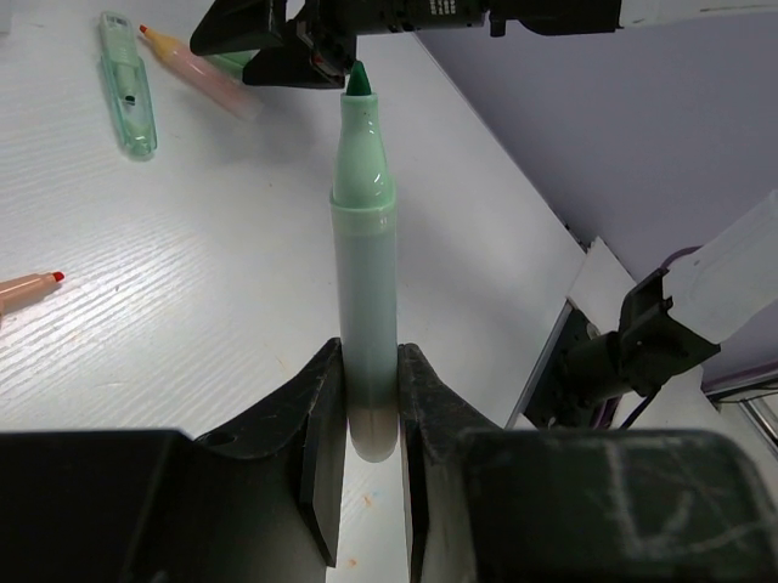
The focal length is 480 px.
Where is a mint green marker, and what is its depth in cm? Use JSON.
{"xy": [362, 203], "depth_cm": 10.2}
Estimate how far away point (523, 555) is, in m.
0.030
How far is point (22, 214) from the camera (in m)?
0.259
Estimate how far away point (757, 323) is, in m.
0.666
